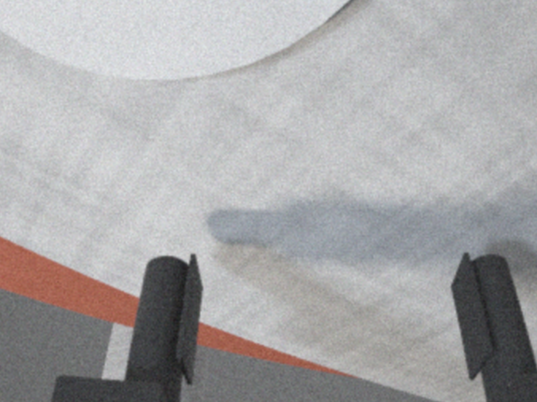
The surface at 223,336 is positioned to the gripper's left.
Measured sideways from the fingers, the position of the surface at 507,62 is 3.5 centimeters right.
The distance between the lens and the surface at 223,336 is 18.5 centimeters.
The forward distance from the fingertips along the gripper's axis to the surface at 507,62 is 1.3 centimeters.
